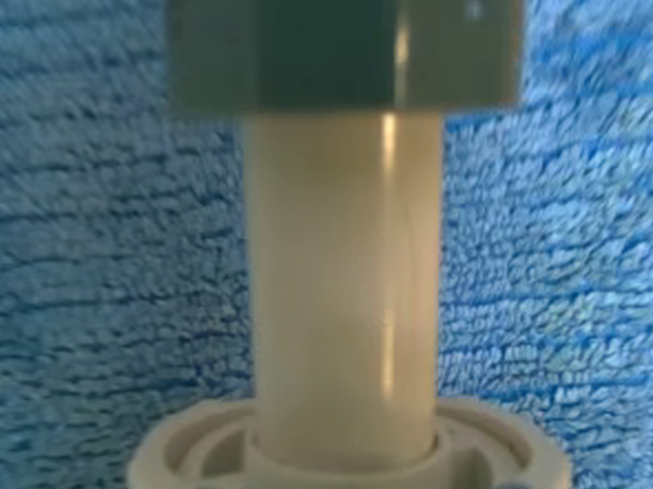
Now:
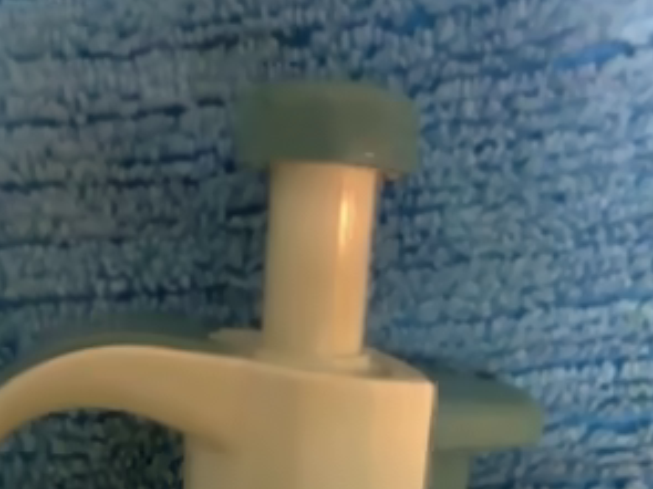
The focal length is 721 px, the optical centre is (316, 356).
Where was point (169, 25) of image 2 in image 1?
[155, 94]
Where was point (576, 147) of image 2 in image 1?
[463, 187]
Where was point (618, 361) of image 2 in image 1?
[503, 347]
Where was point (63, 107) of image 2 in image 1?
[73, 156]
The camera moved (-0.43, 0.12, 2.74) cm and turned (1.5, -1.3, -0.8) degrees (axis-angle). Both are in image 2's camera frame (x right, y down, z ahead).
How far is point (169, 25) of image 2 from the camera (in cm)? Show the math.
Match in image 1: (155, 94)
Lens distortion: small
Without the rotation = (155, 94) rotated by (-1.5, 1.3, 0.8) degrees = (177, 114)
Parallax in y = 114 - 25 = 89 px
Pixels from centre = 114 - 356 = -242 px
Depth = (focal length * move down - pixels from centre * move ahead) / parallax = (721 * 0.12 - (-242) * 2.74) / 89 = (86.52 - (-663.08)) / 89 = 749.6 / 89 = 8.4 cm
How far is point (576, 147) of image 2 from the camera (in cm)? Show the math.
Match in image 1: (463, 187)
Lens distortion: small
Without the rotation = (463, 187) rotated by (-1.5, 1.3, 0.8) degrees = (481, 208)
Parallax in x = 481 - 576 = -95 px
Pixels from centre = 481 - 316 = 165 px
Depth = (focal length * move right - pixels from centre * move ahead) / parallax = (721 * (-0.43) - 165 * 2.74) / (-95) = (-310.03 - 452.1) / (-95) = -762.13 / (-95) = 8.0 cm
